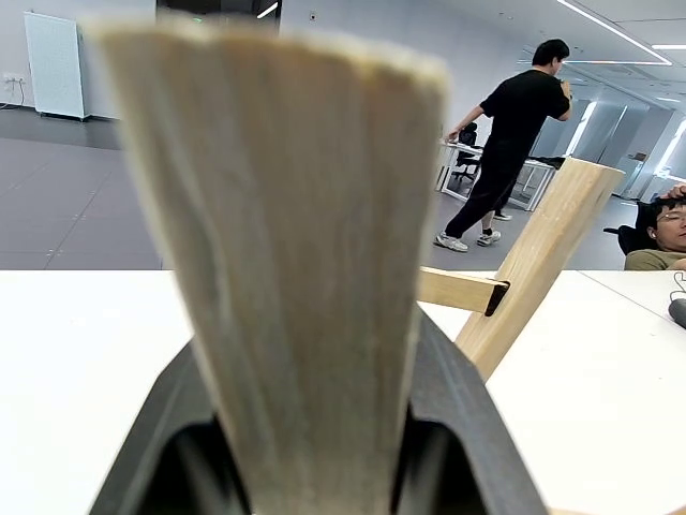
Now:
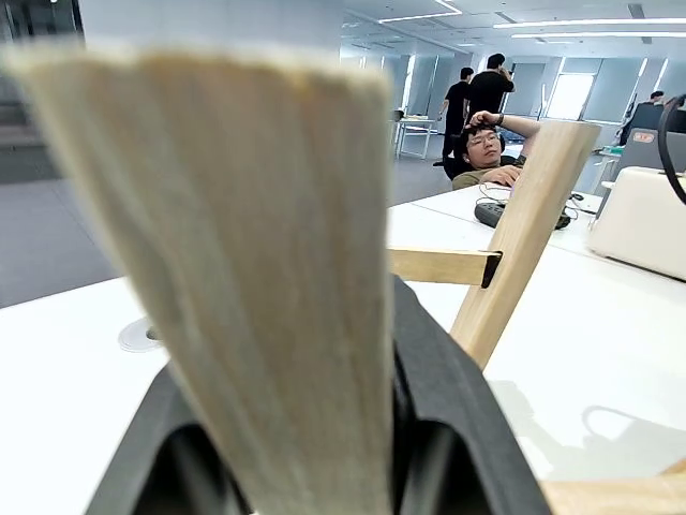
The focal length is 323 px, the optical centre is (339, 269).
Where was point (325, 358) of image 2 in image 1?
moved
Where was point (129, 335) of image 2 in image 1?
hidden
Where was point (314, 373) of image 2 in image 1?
moved
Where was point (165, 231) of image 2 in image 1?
moved
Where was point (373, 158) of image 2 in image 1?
moved
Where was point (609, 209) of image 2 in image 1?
out of view
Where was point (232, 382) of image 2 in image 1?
moved
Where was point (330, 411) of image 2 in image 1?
moved
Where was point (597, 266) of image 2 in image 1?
out of view
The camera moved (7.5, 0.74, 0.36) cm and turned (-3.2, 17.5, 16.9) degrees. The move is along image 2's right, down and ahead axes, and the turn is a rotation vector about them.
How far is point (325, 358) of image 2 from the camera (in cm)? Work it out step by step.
Match in image 1: it moved, so can't triangulate
Depth ≈ 5.2 cm
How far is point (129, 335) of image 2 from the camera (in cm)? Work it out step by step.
Match in image 1: hidden, so can't triangulate
Depth ≈ 31.2 cm
